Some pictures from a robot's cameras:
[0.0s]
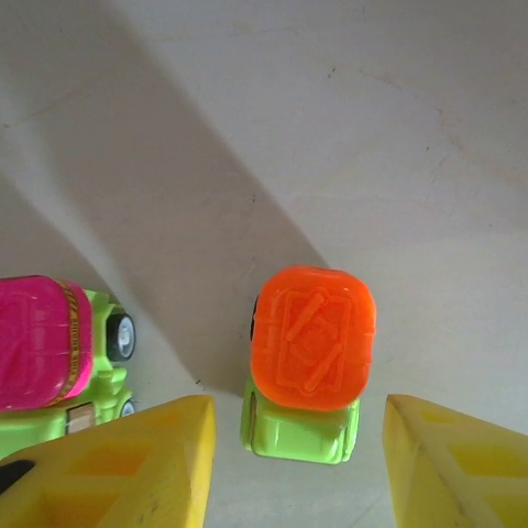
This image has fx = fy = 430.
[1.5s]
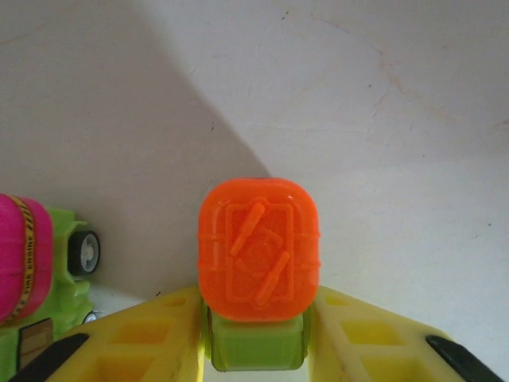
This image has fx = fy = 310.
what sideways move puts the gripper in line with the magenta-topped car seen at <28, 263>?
Left: 5.1 cm.
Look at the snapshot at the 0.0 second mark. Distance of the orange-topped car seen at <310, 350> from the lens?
8.5 cm.
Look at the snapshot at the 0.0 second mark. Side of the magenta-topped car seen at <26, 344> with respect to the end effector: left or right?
Left.
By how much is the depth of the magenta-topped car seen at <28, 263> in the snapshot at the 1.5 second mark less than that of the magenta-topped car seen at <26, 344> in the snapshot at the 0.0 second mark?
2.1 cm.
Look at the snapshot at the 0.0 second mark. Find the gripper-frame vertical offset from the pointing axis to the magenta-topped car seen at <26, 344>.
Up: 1.7 cm.
